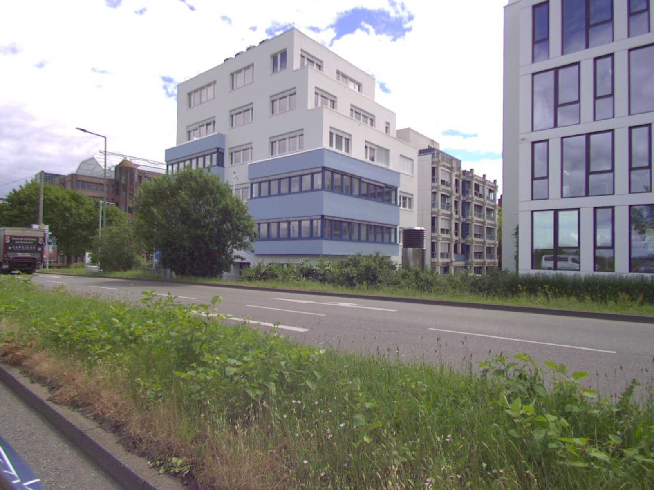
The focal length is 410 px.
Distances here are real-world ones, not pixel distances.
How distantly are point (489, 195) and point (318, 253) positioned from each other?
188ft

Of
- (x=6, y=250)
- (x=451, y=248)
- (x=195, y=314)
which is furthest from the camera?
(x=451, y=248)

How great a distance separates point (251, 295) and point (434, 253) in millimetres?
46843

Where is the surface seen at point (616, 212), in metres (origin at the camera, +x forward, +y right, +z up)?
(18.80, 13.20, 1.47)

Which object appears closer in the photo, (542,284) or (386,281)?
(542,284)

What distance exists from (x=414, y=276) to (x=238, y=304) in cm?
1146

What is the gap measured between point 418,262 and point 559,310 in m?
14.1

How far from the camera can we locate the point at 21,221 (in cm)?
6571

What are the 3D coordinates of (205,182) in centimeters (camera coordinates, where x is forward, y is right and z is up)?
(2088, -624, 314)

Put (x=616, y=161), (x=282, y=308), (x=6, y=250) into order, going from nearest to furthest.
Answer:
(x=282, y=308) → (x=616, y=161) → (x=6, y=250)

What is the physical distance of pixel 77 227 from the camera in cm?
6487

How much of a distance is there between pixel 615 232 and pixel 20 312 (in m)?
22.2

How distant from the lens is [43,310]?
7.19 m

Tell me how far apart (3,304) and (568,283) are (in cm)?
2070

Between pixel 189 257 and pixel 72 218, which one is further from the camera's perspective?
pixel 72 218

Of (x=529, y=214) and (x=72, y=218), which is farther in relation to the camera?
(x=72, y=218)

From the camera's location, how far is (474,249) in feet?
228

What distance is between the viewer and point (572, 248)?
65.8 ft

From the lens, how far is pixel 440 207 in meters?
58.8

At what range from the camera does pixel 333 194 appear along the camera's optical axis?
105 feet

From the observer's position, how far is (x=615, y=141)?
19.0 meters

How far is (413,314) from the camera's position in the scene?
32.4 feet

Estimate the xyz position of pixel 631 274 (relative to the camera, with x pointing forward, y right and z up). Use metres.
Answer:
(18.44, 13.64, -1.28)
